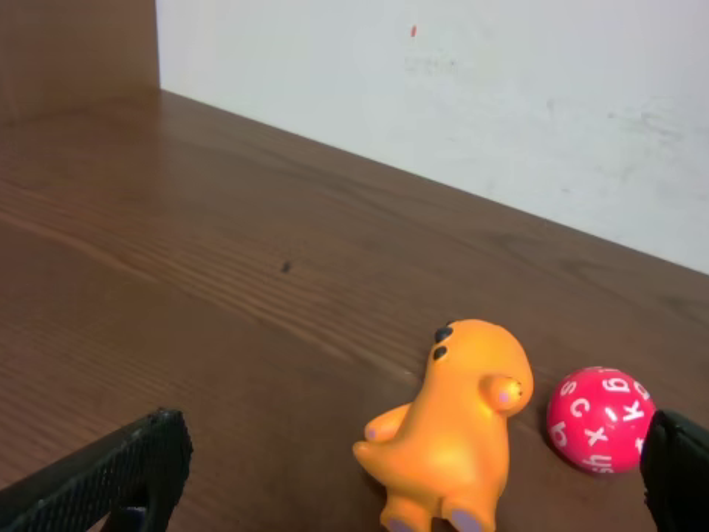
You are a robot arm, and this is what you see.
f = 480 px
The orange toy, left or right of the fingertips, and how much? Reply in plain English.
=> It's 0.5 inches right.
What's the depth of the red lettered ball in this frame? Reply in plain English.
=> Roughly 11.0 inches from the viewpoint.
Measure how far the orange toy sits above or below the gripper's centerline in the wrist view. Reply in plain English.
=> The orange toy is 4.0 inches down.
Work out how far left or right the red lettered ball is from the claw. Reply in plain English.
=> From here, 4.4 inches right.
